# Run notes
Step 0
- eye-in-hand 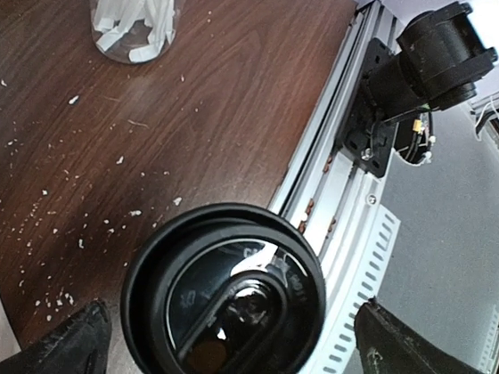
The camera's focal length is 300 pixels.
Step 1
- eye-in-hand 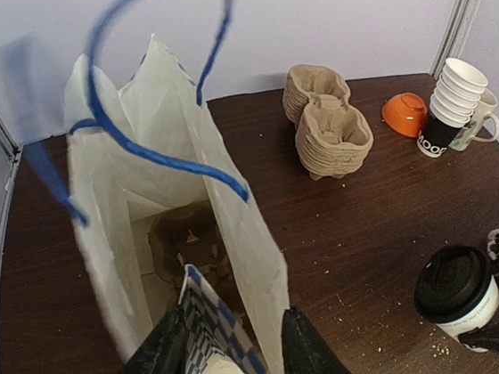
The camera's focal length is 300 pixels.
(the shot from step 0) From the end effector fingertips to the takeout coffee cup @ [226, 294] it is 1.2 centimeters.
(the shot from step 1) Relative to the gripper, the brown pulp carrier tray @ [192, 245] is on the left.
